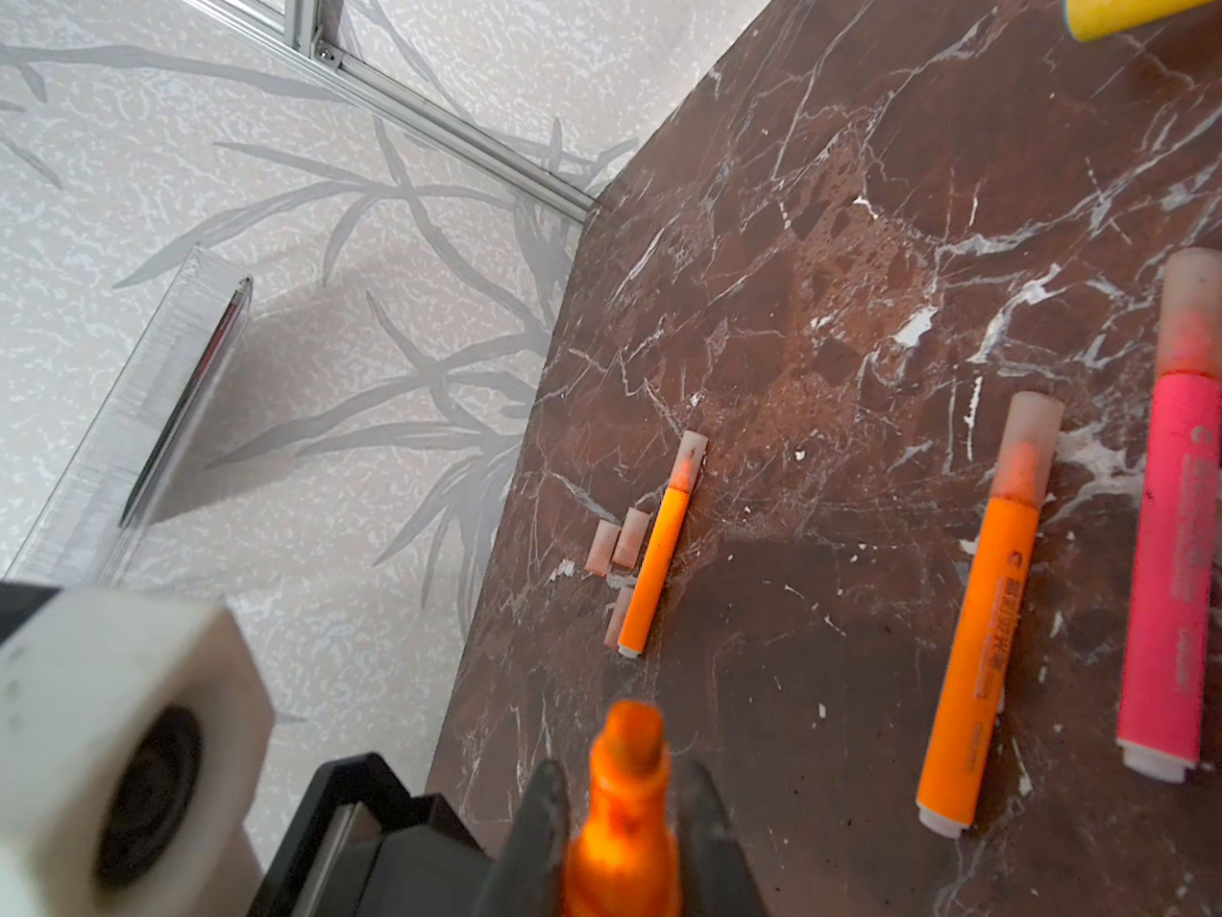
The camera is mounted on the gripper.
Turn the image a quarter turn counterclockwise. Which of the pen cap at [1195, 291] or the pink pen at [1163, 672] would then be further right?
the pink pen
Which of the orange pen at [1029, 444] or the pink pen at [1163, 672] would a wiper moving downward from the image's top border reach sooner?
the orange pen
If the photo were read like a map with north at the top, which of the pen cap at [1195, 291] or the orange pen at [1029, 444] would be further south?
the orange pen
